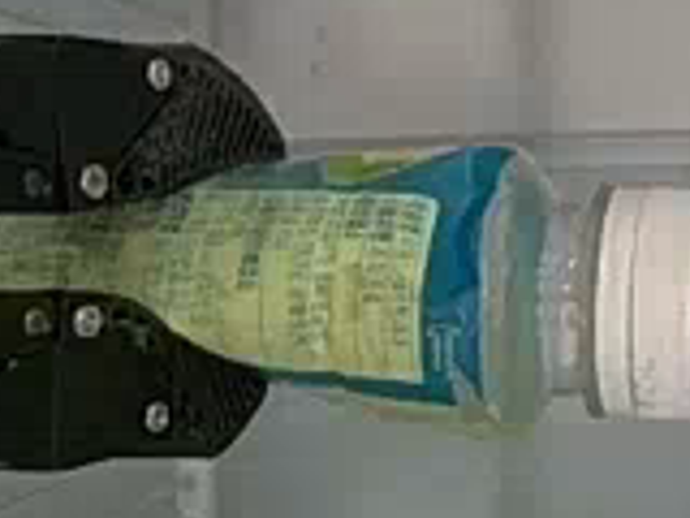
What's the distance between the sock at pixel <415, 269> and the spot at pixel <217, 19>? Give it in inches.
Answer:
Not in view
Estimate depth: the green white-capped bottle at pixel <467, 291>. Give it in inches.
Answer:
Approximately 5.8 inches
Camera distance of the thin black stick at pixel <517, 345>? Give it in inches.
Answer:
Thin black stick not visible
